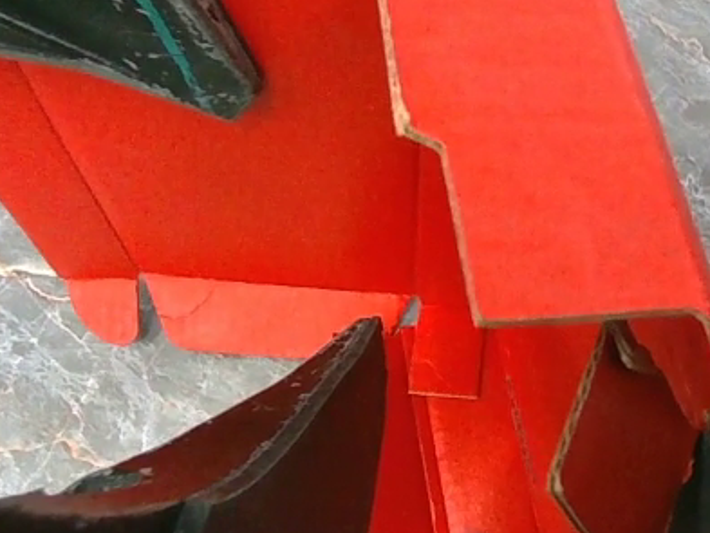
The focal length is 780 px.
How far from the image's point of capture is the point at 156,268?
0.776 feet

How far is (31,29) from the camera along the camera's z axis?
0.14 meters

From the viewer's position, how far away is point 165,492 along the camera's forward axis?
0.243ft

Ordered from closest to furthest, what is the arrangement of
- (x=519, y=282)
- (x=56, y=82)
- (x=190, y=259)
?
(x=519, y=282) → (x=56, y=82) → (x=190, y=259)

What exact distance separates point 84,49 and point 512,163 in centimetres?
9.5

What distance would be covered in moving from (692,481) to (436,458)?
110 millimetres

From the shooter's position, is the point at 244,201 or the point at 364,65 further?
the point at 244,201

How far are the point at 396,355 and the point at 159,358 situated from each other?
7.5 centimetres

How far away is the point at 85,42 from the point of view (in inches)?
5.81

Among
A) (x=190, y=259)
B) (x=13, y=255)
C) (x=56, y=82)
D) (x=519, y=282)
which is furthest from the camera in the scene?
(x=13, y=255)

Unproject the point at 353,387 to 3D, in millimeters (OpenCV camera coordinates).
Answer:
(0, 19, 125)

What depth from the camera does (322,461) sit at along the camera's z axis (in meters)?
0.11

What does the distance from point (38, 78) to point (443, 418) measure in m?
0.12

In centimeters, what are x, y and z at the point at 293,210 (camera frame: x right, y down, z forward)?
(-1.4, -1.4, 20.0)

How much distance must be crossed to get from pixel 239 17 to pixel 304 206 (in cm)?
5.8

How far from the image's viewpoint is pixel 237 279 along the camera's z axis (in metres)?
0.23

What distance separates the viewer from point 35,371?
0.26 metres

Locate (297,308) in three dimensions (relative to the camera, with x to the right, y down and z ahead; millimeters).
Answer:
(-15, 12, 235)

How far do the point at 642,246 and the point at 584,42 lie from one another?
0.03 m

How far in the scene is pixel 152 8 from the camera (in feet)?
0.45

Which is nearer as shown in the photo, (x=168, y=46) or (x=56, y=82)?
(x=168, y=46)

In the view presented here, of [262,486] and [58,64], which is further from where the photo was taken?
[58,64]

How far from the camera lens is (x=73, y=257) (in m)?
0.23
